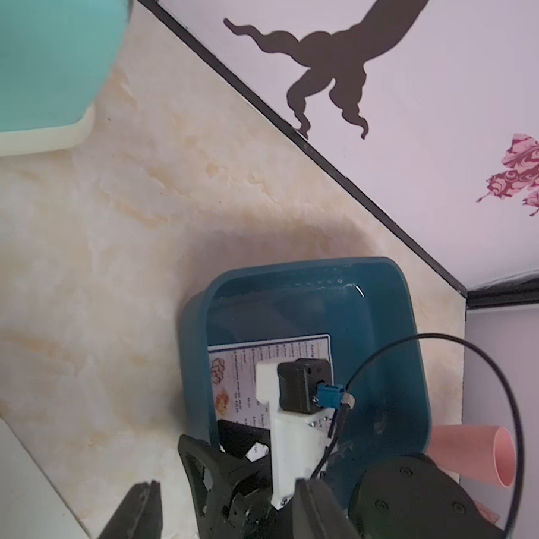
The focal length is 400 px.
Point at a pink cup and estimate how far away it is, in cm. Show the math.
Pixel: (475, 450)
Edges: (467, 476), (480, 425)
Size in pixels = sqrt((480 - 467)^2 + (476 - 425)^2) = 53 px
Real size: about 7.5 cm
Distance from the camera = focal length * real size / size in pixels = 400 * 7.5 / 53 = 56.6 cm
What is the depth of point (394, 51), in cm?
47.1
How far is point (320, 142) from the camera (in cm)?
61.7
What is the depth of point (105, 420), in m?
0.352
